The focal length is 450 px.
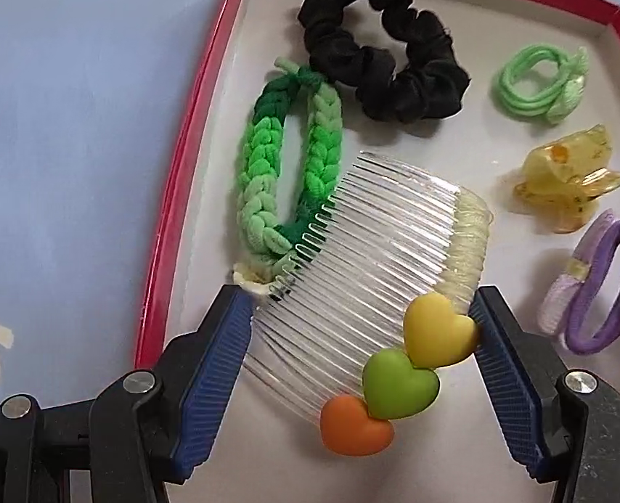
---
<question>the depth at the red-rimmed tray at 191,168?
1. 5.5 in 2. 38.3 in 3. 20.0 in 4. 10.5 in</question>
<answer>1</answer>
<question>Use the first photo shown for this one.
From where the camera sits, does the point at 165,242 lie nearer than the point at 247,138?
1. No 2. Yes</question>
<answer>2</answer>
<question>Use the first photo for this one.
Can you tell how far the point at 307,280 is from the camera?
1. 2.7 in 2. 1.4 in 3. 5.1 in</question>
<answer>3</answer>
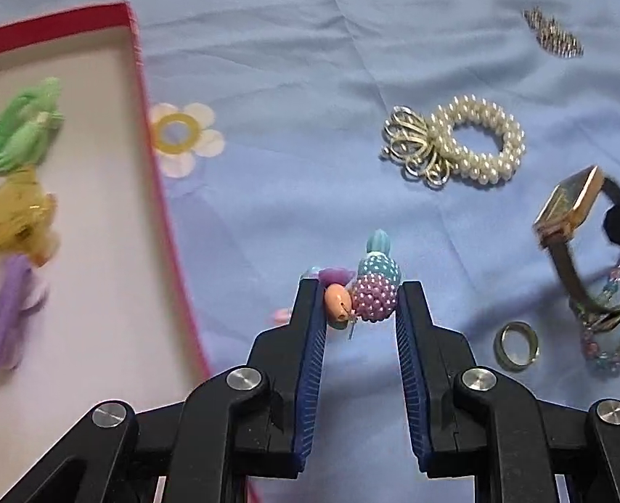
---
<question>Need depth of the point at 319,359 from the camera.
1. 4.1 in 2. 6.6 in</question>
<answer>1</answer>
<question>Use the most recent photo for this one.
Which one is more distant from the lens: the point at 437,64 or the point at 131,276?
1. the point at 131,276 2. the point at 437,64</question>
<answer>2</answer>
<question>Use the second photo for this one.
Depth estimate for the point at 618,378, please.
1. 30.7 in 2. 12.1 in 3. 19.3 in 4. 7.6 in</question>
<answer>4</answer>
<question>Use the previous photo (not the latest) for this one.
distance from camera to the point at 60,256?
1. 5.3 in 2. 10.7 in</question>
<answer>1</answer>
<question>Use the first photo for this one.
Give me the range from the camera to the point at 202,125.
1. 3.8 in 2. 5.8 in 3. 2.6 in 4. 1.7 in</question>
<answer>2</answer>
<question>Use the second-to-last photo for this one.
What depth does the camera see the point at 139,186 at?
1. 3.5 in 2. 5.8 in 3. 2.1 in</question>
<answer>2</answer>
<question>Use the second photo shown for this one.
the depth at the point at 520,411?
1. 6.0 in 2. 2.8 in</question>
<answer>2</answer>
